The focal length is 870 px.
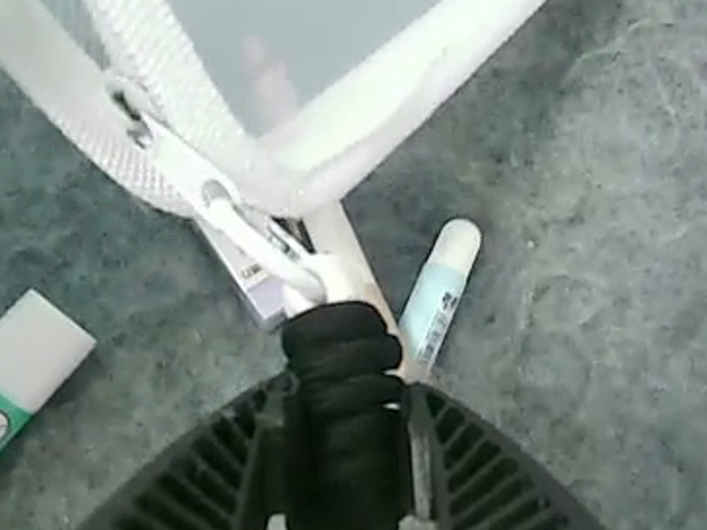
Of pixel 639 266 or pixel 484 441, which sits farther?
pixel 639 266

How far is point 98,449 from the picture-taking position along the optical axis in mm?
214

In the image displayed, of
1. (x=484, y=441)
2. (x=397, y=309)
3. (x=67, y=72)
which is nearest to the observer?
(x=484, y=441)

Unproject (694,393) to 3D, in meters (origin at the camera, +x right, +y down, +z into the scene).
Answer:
(0.090, 0.034, 0.226)

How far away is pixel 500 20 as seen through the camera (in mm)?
190

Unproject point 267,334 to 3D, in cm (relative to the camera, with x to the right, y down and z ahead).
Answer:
(-2.2, 1.8, 22.3)

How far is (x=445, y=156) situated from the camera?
0.237 metres

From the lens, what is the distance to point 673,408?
0.225 metres

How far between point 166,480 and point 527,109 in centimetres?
16.8

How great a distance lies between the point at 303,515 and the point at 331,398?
0.017 m

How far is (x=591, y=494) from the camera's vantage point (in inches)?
8.63

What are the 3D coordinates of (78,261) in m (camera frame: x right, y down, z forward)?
(-0.068, -0.001, 0.224)

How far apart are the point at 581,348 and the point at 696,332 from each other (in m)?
0.032

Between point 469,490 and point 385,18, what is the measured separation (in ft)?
0.542

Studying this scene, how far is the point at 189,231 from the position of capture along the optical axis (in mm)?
227

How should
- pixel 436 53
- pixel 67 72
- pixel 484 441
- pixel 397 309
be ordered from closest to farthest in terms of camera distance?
pixel 484 441 → pixel 67 72 → pixel 436 53 → pixel 397 309

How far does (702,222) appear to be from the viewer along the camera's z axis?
238 millimetres

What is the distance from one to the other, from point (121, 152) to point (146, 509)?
2.90 inches

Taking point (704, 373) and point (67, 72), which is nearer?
point (67, 72)

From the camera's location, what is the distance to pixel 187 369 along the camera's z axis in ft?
0.720

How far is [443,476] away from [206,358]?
0.118 m

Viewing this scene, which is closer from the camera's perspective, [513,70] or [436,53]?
[436,53]

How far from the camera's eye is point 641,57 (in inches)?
9.77
